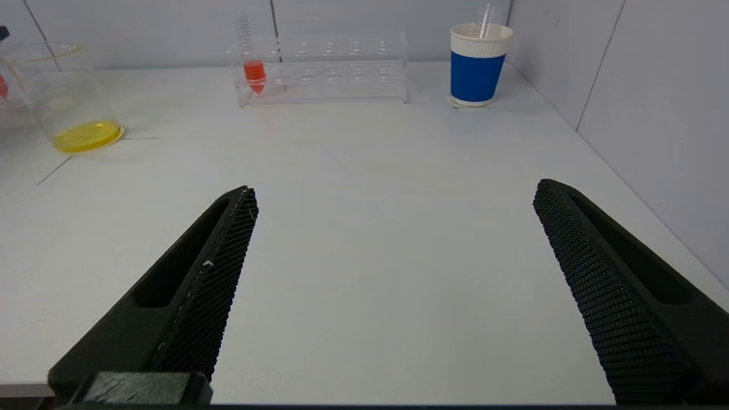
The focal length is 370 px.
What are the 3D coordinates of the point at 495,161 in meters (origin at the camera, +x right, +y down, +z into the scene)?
(0.138, -0.052, 0.398)

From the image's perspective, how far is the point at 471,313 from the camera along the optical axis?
0.251m

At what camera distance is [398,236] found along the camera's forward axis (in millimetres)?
312

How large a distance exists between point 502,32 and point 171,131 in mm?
438

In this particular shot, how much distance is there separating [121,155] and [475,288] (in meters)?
0.412

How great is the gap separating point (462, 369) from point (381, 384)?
0.160 feet

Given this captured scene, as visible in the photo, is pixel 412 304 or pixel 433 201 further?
pixel 433 201

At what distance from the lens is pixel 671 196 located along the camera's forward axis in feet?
1.017

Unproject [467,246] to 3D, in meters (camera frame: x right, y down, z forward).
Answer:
(0.081, 0.029, 0.301)

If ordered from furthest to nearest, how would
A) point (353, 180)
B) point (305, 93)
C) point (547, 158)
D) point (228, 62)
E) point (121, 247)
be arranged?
point (228, 62)
point (305, 93)
point (547, 158)
point (353, 180)
point (121, 247)

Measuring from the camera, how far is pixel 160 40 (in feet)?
2.097

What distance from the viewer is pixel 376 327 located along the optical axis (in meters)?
0.244

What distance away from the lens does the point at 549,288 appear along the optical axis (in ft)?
0.870

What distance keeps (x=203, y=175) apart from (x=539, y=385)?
0.352m

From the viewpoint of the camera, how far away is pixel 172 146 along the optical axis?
0.438 meters

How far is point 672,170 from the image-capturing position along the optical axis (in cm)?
30.8

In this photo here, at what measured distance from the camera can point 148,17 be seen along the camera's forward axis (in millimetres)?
617

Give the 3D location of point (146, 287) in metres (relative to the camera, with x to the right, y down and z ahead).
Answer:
(-0.048, 0.017, 0.080)

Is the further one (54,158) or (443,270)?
(54,158)

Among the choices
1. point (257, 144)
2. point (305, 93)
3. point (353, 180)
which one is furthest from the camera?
point (305, 93)

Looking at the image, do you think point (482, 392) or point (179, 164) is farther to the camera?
point (179, 164)

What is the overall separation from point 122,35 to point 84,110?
0.304 meters

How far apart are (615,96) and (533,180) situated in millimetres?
122
